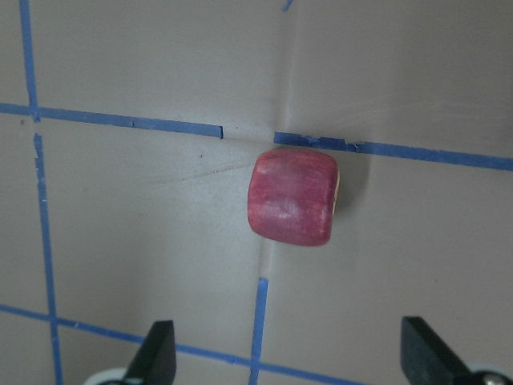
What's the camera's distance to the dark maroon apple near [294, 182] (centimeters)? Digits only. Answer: 26.5
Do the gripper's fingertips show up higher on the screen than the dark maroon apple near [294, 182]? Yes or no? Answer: No
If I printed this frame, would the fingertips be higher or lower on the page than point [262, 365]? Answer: Higher
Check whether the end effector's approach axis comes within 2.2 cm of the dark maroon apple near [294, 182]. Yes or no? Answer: No
